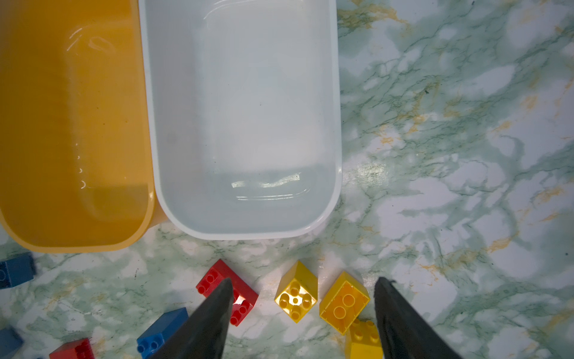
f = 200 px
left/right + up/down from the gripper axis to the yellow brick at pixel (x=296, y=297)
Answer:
Left 0.2in / down 4.0in
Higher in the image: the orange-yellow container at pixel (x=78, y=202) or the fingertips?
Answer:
The orange-yellow container at pixel (x=78, y=202)
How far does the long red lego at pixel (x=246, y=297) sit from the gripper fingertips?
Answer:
About 6.4in
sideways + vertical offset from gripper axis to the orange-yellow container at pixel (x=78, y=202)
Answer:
Left 10.4in / down 1.9in
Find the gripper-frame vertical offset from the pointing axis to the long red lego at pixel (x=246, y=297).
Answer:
Down 5.0in
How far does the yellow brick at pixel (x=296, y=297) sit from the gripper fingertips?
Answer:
About 4.7in
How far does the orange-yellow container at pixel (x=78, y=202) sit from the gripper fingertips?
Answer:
About 12.0in
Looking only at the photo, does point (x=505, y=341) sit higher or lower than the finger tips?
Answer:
Lower
